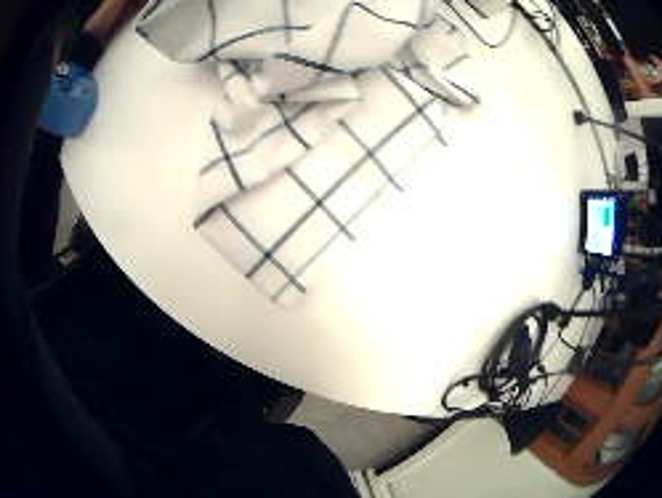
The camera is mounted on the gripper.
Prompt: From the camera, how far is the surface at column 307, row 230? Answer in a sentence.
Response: The surface at column 307, row 230 lies at roughly 0.166 metres from the camera.

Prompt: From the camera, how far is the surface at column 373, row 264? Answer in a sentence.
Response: The surface at column 373, row 264 lies at roughly 0.183 metres from the camera.

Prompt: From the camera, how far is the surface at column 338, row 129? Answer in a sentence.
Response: The surface at column 338, row 129 lies at roughly 0.147 metres from the camera.

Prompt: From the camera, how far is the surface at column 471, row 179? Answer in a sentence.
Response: The surface at column 471, row 179 lies at roughly 0.169 metres from the camera.

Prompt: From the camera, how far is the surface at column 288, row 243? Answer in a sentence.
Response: The surface at column 288, row 243 lies at roughly 0.168 metres from the camera.

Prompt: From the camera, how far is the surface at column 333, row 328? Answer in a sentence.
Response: The surface at column 333, row 328 lies at roughly 0.195 metres from the camera.

